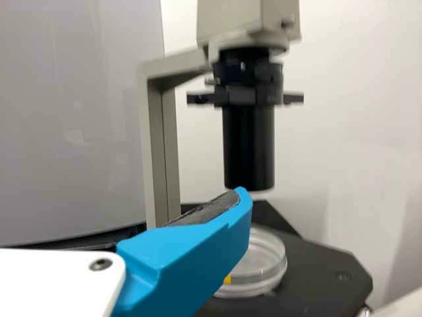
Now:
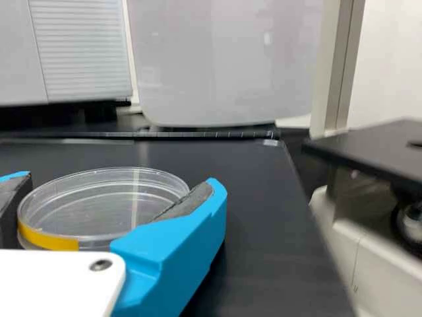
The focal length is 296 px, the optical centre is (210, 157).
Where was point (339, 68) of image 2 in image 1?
[160, 180]
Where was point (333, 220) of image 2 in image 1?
out of view
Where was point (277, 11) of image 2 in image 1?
[111, 125]
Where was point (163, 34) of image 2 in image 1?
out of view
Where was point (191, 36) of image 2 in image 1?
[23, 151]
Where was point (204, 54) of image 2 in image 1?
[40, 167]
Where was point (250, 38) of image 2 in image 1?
[88, 149]
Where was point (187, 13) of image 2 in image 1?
[16, 130]
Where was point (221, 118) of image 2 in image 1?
[66, 227]
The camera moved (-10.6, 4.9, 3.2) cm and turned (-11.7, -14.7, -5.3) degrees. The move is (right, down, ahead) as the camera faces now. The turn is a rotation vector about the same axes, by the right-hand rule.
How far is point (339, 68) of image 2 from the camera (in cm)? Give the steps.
Same point in image 1: (160, 180)
Lens distortion: small
With the camera's turn undone = (160, 180) rotated by (11.7, 14.7, 5.3) degrees = (237, 118)
Parallax in x = 237 - 339 = -102 px
Pixels from centre = 237 - 210 = 27 px
Depth = (focal length × move right - pixels from centre × move ahead) / parallax = (296 × (-10.6) - 27 × 3.2) / (-102) = (-3137.6 - 86.4) / (-102) = -3224 / (-102) = 31.6 cm
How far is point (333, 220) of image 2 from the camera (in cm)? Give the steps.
Same point in image 1: out of view, so can't triangulate
Depth by eye ≈ 28.6 cm
